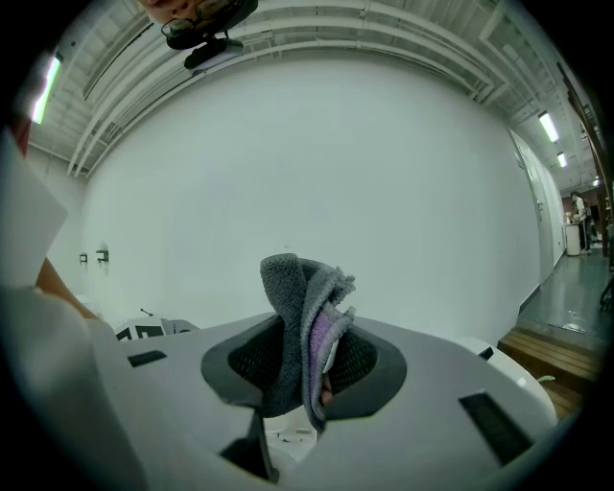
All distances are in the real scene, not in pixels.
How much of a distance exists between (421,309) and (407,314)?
0.078 meters

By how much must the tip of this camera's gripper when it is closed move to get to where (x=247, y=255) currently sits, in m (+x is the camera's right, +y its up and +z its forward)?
(-0.237, 0.003, 0.441)

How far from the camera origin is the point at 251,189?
0.571m

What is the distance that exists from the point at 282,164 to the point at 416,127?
82.6cm

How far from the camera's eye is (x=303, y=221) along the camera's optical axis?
0.554 m

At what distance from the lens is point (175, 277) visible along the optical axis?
545 mm

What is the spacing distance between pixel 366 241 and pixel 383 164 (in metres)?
0.372

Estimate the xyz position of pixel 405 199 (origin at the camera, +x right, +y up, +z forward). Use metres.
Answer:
(0.427, 0.190, 0.554)

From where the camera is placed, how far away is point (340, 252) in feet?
1.774

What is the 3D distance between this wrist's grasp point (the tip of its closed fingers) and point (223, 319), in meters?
0.622

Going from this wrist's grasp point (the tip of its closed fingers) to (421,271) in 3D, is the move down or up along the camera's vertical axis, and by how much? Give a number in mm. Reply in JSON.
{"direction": "down", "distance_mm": 72}

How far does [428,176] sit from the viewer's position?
0.562 m

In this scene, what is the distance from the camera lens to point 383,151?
1.893 ft

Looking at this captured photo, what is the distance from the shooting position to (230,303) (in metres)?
0.533

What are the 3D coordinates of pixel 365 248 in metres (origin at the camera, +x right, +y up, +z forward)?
(0.220, -0.023, 0.540)

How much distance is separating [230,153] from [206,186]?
19.8 centimetres

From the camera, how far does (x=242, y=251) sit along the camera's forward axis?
0.549m

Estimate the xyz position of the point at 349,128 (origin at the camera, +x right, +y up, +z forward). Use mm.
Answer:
(205, 572, 592)

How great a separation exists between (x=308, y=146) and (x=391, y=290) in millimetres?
718

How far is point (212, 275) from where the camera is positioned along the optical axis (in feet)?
1.781

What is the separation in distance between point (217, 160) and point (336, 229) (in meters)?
0.667

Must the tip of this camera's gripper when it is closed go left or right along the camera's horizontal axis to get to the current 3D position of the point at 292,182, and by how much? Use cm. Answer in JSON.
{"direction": "left", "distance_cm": 6.0}
